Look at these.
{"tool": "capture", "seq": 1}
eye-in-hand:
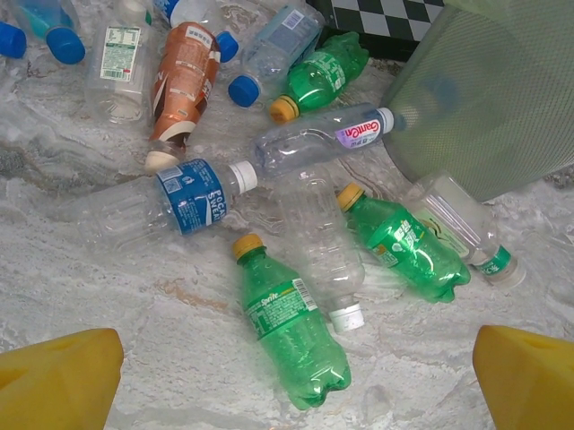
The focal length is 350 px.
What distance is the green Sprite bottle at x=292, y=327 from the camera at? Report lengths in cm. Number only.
29.4
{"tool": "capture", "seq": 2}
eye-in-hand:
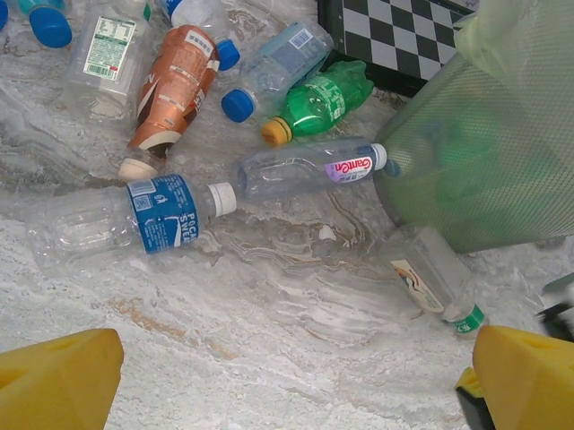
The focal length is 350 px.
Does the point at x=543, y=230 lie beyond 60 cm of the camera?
no
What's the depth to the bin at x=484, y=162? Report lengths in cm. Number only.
33.6
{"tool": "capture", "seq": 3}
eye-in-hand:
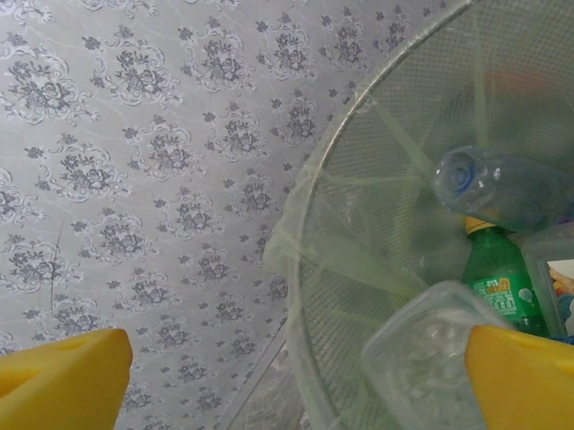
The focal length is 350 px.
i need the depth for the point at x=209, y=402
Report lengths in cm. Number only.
59.5
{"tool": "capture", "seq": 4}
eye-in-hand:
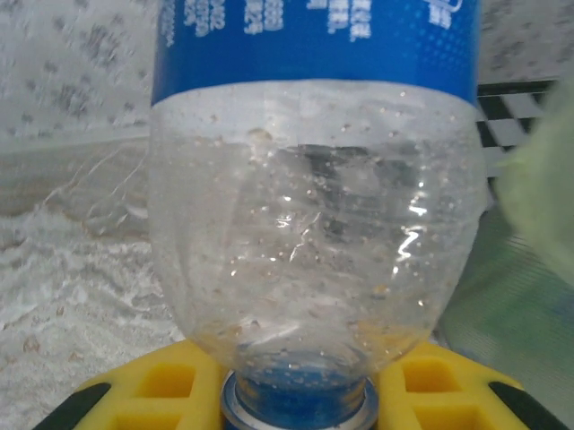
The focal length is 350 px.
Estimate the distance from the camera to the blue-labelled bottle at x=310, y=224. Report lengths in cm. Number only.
6.2
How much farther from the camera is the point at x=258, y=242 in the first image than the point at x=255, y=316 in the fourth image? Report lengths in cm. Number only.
28.0
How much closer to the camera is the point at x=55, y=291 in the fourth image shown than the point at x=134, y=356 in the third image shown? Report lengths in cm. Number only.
14.4
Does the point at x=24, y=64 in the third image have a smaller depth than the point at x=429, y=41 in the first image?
yes
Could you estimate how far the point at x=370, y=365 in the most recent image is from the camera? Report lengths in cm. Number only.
6.1
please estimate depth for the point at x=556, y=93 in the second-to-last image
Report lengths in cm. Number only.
22.1
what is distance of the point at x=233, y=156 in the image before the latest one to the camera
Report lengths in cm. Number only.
43.7
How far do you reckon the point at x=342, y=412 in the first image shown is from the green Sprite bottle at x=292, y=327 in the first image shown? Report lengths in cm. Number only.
11.7
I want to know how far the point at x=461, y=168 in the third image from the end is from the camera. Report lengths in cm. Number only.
36.1
